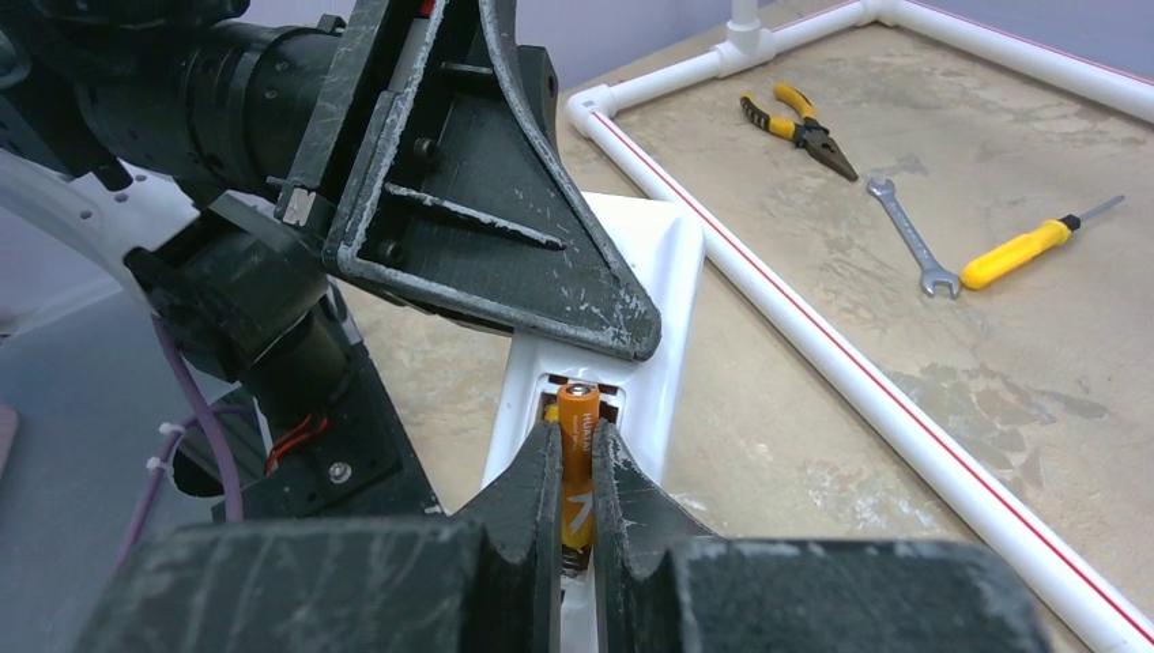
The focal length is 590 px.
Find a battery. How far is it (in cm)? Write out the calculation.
Location: (579, 395)
Endpoints: (578, 382), (578, 550)
Size in pixels = 550 − 382 = 168 px
True size ≈ 3.8 cm
Distance from the camera = focal length × true size ÷ size in pixels = 590 × 3.8 ÷ 168 = 13.3 cm
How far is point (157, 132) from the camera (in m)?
0.189
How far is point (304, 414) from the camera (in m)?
0.392
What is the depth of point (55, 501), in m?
0.395
